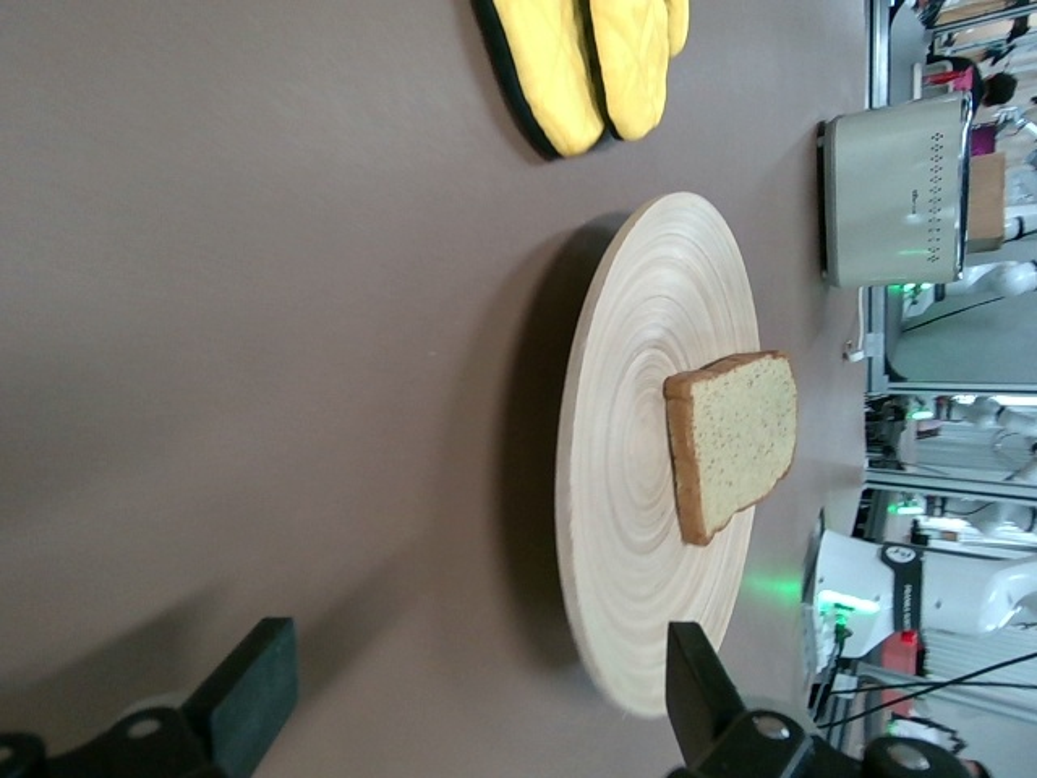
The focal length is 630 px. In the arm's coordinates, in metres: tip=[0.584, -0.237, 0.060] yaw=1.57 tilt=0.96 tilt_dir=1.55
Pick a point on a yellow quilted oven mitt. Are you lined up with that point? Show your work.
Yellow quilted oven mitt: at (535, 36)
Where the gripper would land if lowered straight down: (325, 580)
Gap right in the picture ≈ 0.103 m
Gap up in the picture ≈ 0.200 m
Picture right, in the arm's axes = (cos(yaw), sin(yaw)) = (cos(1.57), sin(1.57)) = (0.001, 1.000)
Picture up, in the arm's axes = (-sin(yaw), cos(yaw)) = (-1.000, 0.001)
Move = gap right · picture right + gap up · picture up = 0.103 · (0.001, 1.000) + 0.200 · (-1.000, 0.001) = (-0.200, 0.103) m
Goal = tip + move = (0.584, -0.237) + (-0.200, 0.103) = (0.384, -0.134) m
Distance to move = √((-0.200)² + 0.103²) = 0.225 m
Lined up (within 0.02 m)? 0.225 ≥ 0.02, so no
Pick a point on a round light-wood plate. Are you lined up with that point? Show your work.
Round light-wood plate: at (668, 308)
Where the gripper would land if lowered straight down: (325, 580)
Gap right in the picture ≈ 0.233 m
Gap up in the picture ≈ 0.091 m
Picture right, in the arm's axes = (cos(yaw), sin(yaw)) = (cos(1.57), sin(1.57)) = (0.001, 1.000)
Picture up, in the arm's axes = (-sin(yaw), cos(yaw)) = (-1.000, 0.001)
Move = gap right · picture right + gap up · picture up = 0.233 · (0.001, 1.000) + 0.091 · (-1.000, 0.001) = (-0.091, 0.233) m
Goal = tip + move = (0.584, -0.237) + (-0.091, 0.233) = (0.493, -0.004) m
Distance to move = √((-0.091)² + 0.233²) = 0.250 m
Lined up (within 0.02 m)? 0.250 ≥ 0.02, so no
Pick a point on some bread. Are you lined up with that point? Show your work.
Bread: at (729, 409)
Where the gripper would land if lowered straight down: (325, 580)
Gap right in the picture ≈ 0.292 m
Gap up in the picture ≈ 0.026 m
Picture right, in the arm's axes = (cos(yaw), sin(yaw)) = (cos(1.57), sin(1.57)) = (0.001, 1.000)
Picture up, in the arm's axes = (-sin(yaw), cos(yaw)) = (-1.000, 0.001)
Move = gap right · picture right + gap up · picture up = 0.292 · (0.001, 1.000) + 0.026 · (-1.000, 0.001) = (-0.026, 0.292) m
Goal = tip + move = (0.584, -0.237) + (-0.026, 0.292) = (0.558, 0.055) m
Distance to move = √((-0.026)² + 0.292²) = 0.293 m
Lined up (within 0.02 m)? 0.293 ≥ 0.02, so no
